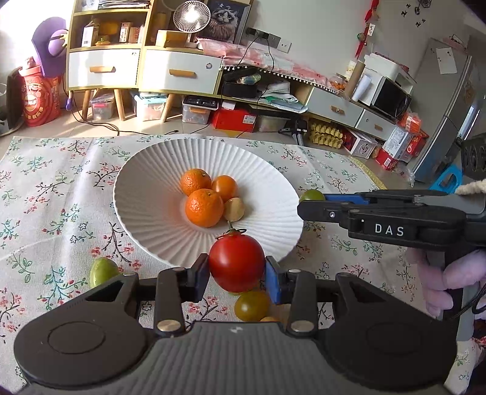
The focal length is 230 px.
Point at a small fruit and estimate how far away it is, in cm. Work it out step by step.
Location: (234, 209)
Edges: (230, 198), (237, 220)
Size in pixels = √((237 - 230)² + (220 - 198)²) = 23 px
True size ≈ 2.6 cm
Depth = focal length × true size / size in pixels = 230 × 2.6 / 23 = 26.0 cm
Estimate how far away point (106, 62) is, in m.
0.74
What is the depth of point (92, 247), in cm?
19.1
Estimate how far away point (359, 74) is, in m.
1.10
